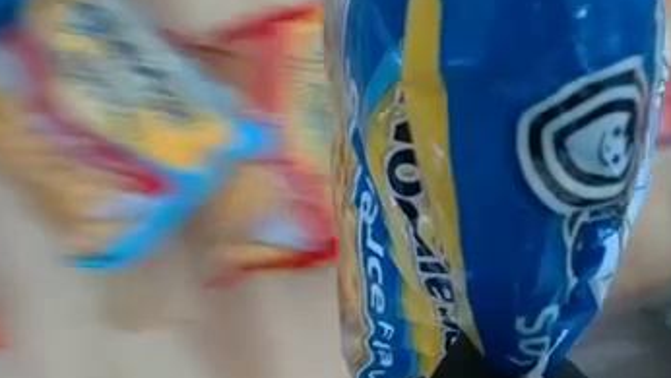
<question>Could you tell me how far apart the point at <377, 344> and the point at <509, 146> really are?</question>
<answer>~56 millimetres</answer>
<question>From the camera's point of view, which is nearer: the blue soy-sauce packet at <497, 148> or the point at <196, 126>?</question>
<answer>the blue soy-sauce packet at <497, 148></answer>
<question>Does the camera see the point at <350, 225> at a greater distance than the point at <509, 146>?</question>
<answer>yep</answer>
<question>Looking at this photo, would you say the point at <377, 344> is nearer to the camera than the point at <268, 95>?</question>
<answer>yep</answer>
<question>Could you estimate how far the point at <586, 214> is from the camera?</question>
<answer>~73 millimetres</answer>
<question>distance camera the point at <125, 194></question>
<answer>~310 millimetres</answer>
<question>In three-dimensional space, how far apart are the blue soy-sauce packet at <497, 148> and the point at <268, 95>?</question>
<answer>~272 millimetres</answer>
